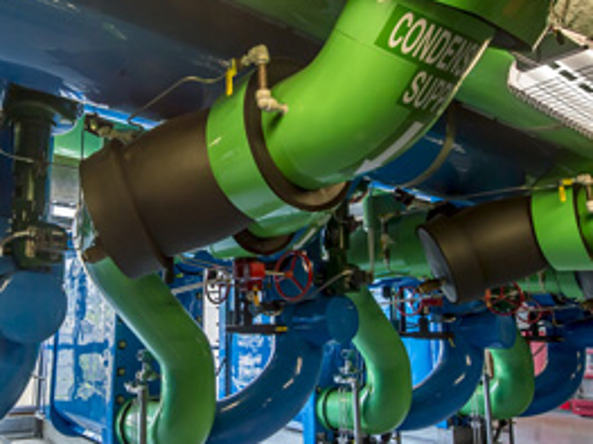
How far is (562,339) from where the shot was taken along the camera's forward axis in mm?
6292

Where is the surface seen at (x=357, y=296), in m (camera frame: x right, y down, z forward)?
(0.34, 0.49, 3.56)

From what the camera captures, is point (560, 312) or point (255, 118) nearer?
point (255, 118)

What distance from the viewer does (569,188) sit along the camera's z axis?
2.57 metres

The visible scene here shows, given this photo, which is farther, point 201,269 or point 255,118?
point 201,269

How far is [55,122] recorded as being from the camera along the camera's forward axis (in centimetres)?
184

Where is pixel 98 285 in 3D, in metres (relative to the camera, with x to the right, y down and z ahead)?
(-0.92, 0.29, 2.23)

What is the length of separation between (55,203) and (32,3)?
278cm

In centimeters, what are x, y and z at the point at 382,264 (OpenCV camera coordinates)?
(54, 31, 393)

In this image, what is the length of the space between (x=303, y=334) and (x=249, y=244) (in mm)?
1153

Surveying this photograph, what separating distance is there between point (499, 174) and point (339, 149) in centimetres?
201

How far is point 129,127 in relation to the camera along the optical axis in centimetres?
251

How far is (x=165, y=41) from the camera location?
1403 millimetres

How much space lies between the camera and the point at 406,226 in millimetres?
3760

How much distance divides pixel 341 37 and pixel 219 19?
0.55 metres

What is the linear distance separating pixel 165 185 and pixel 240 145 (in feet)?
0.70

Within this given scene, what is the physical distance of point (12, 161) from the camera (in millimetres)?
1904

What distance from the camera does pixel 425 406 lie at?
442cm

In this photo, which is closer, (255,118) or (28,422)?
(255,118)

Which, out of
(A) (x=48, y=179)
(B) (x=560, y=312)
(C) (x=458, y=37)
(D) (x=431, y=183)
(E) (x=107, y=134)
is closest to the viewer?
(C) (x=458, y=37)

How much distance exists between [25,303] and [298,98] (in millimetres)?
1249

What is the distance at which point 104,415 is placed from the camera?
3.32 meters

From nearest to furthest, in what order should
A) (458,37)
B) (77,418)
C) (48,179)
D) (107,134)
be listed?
(458,37) < (107,134) < (48,179) < (77,418)
